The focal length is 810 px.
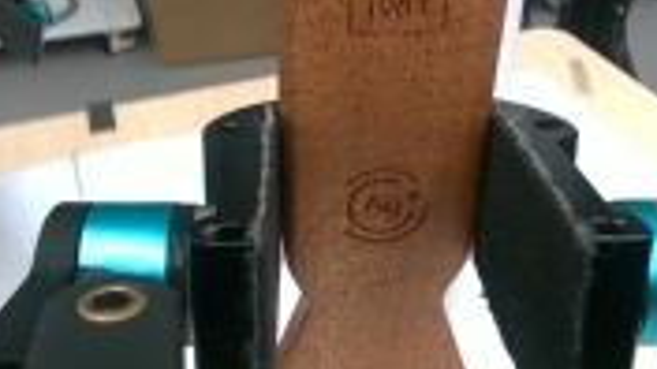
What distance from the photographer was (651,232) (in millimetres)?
72

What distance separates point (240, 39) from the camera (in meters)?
2.03

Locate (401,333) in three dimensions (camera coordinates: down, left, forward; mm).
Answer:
(19, -9, 104)

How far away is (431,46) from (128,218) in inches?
1.47

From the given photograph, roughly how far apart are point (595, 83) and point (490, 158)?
0.63 metres

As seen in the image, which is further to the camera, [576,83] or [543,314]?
[576,83]

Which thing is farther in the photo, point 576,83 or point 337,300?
point 576,83

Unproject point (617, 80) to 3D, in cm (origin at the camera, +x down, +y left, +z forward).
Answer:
(-9.0, -24.6, 69.8)

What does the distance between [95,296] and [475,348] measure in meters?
0.38

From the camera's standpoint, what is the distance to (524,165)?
8.6cm

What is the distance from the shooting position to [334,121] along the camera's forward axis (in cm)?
9.2

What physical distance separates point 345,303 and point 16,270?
0.43 metres

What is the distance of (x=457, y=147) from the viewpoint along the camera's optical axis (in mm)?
95

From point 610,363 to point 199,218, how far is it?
0.133 feet

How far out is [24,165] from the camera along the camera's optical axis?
23.25 inches

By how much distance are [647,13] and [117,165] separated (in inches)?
81.80

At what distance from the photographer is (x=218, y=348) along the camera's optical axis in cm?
7.6

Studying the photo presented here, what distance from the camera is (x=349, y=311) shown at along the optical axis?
10.2 cm

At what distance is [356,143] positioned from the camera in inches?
3.67

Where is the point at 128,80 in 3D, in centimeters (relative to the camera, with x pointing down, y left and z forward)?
(-25.7, 48.8, 195.3)
